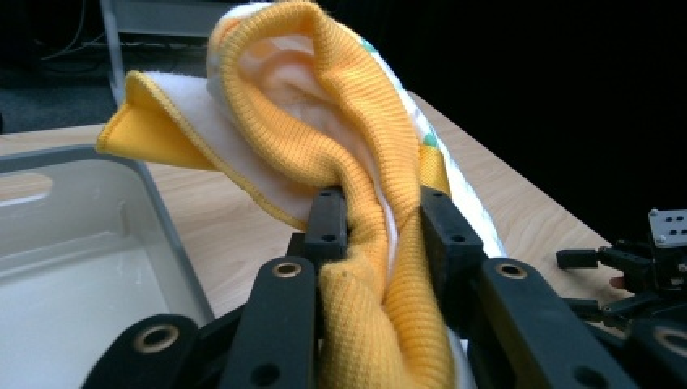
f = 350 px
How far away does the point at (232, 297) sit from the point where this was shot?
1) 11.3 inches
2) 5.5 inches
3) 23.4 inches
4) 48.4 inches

1

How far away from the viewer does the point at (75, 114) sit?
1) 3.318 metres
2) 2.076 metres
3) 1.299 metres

3

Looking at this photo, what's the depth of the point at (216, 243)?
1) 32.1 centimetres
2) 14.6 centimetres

1

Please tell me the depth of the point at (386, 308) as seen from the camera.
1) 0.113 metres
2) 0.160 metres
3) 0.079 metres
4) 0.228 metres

3

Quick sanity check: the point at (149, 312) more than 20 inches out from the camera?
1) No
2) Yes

1

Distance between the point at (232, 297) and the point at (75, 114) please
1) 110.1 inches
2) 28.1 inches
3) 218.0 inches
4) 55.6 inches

4

